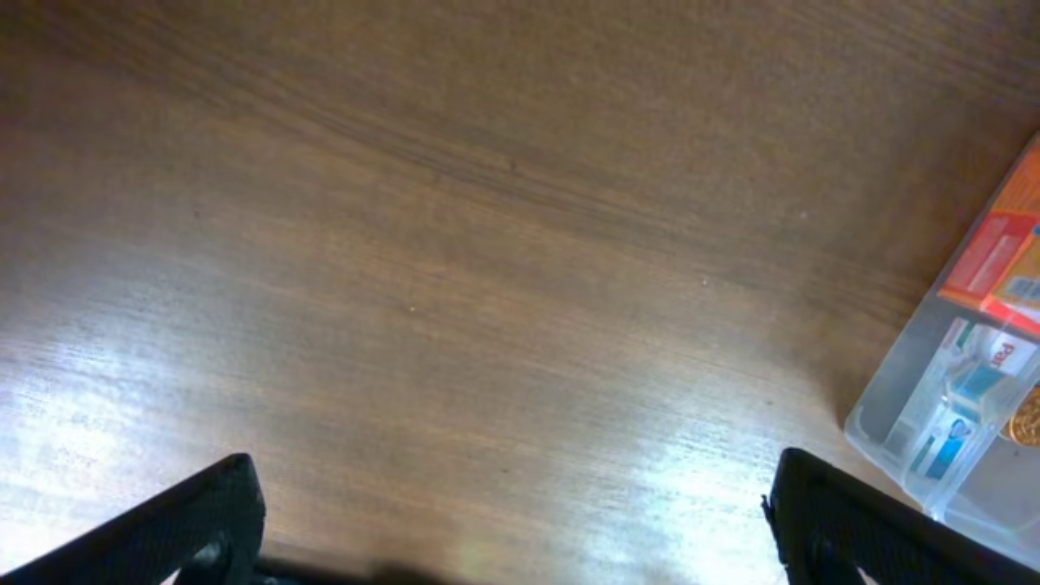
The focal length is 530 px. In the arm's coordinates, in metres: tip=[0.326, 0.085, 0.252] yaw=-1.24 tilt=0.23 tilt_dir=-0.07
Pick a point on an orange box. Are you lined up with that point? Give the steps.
Orange box: pixel (992, 283)
Going straight down, the gripper lands at: (484, 246)
Offset right in the picture ~ 0.339 m
Offset up in the picture ~ -0.021 m
Picture right, in the arm's axes = (cos(yaw), sin(yaw)) = (cos(-1.24), sin(-1.24)) = (0.325, -0.946)
Picture up, in the arm's axes = (-sin(yaw), cos(yaw)) = (0.946, 0.325)
Move = offset right * picture right + offset up * picture up = 0.339 * (0.325, -0.946) + (-0.021) * (0.946, 0.325) = (0.090, -0.328) m
Goal = tip + move = (0.326, 0.085) + (0.090, -0.328) = (0.416, -0.243) m
Length of the move = sqrt(0.090**2 + (-0.328)**2) = 0.340 m
Lined up (within 0.02 m)? 0.340 >= 0.02, so no
